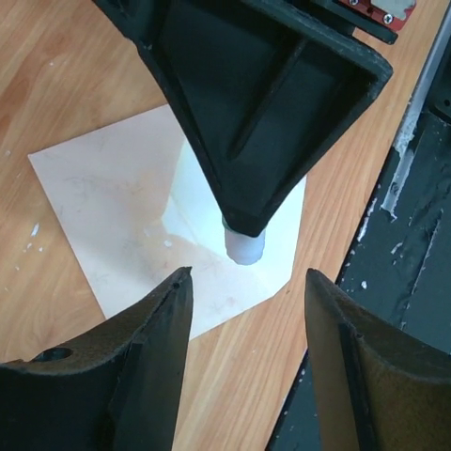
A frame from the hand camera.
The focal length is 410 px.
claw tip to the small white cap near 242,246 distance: 2 cm
